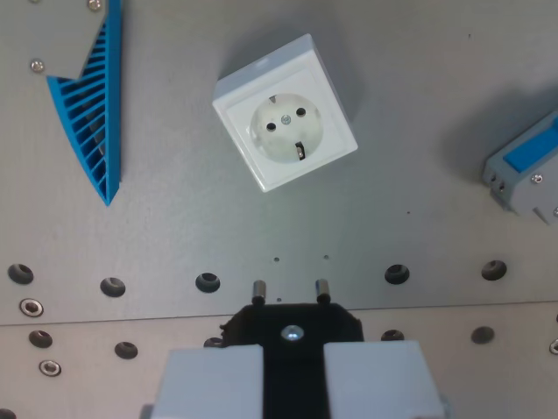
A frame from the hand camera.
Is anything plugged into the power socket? No, the socket is empty.
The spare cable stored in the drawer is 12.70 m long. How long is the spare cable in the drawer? 12.70 m
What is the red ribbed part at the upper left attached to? It's blue, not red; it's attached to a grey piece.
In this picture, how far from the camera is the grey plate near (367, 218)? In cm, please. The grey plate near (367, 218) has a depth from the camera of 37.1 cm.
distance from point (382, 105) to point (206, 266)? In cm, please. The real-world distance between point (382, 105) and point (206, 266) is approximately 16.6 cm.
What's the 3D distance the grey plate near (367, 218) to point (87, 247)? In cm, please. Point (87, 247) lies at a distance from the grey plate near (367, 218) of about 19.8 cm.
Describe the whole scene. A camera looks down on a grey metal work surface with a row of holes on each side of a seam. A white power socket sits near the top middle, with blue and grey parts at the left and right edges. A black gripper with two metal pins and pale blocks reaches in from the bottom.
